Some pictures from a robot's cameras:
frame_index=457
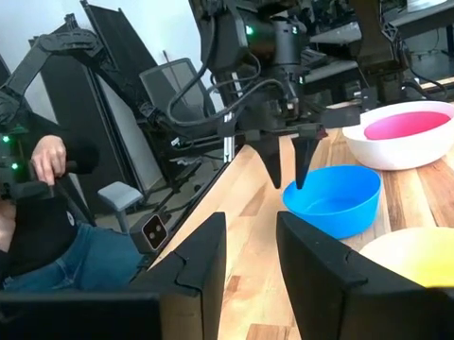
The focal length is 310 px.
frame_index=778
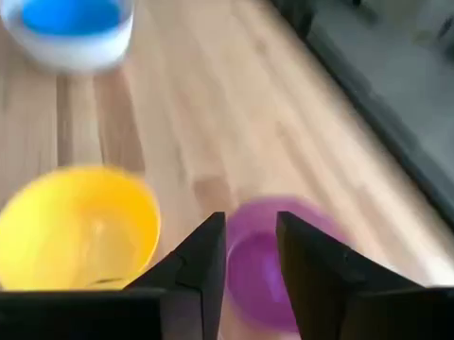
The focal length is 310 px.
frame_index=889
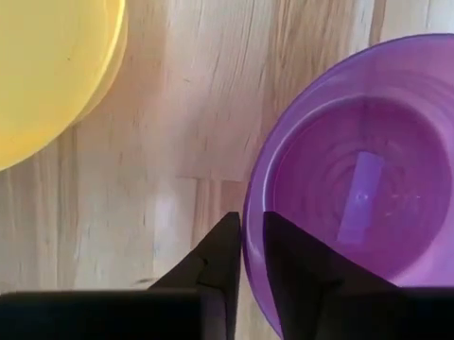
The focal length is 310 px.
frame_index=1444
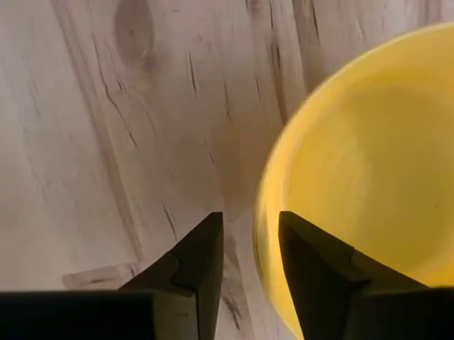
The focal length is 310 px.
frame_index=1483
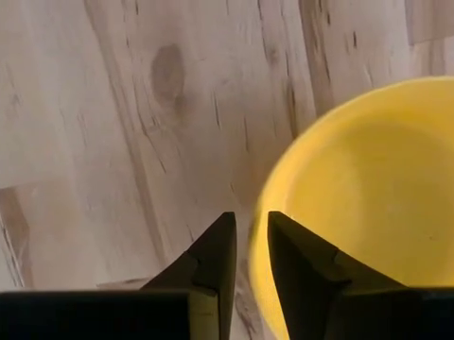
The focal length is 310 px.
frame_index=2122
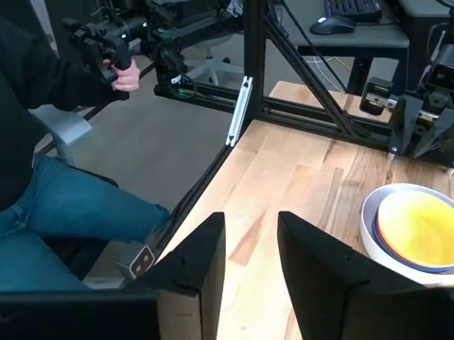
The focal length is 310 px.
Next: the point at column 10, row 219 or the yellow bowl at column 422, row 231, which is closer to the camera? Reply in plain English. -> Between the point at column 10, row 219 and the yellow bowl at column 422, row 231, the one closer to the camera is the yellow bowl at column 422, row 231.
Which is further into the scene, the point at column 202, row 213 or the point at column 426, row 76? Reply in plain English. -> Of the point at column 202, row 213 and the point at column 426, row 76, the one with the larger depth is the point at column 202, row 213.
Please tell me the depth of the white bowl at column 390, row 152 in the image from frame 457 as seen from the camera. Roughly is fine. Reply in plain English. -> From the lens, the white bowl at column 390, row 152 in the image from frame 457 is about 440mm away.
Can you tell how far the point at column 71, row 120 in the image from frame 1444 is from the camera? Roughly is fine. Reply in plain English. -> The point at column 71, row 120 in the image from frame 1444 sits 136mm from the camera.
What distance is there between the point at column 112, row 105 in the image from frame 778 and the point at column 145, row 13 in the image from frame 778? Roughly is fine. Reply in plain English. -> The actual distance between the point at column 112, row 105 in the image from frame 778 and the point at column 145, row 13 in the image from frame 778 is close to 225mm.
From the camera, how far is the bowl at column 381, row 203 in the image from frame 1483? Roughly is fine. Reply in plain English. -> Measured from the camera, the bowl at column 381, row 203 in the image from frame 1483 is 155mm away.
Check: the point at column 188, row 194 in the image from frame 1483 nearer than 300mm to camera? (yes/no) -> yes
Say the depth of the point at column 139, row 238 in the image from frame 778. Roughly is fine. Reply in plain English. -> The point at column 139, row 238 in the image from frame 778 is at a depth of 271mm.
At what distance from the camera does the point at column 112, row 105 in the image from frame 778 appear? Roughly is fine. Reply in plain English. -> Along the camera's viewing axis, the point at column 112, row 105 in the image from frame 778 is 368mm out.
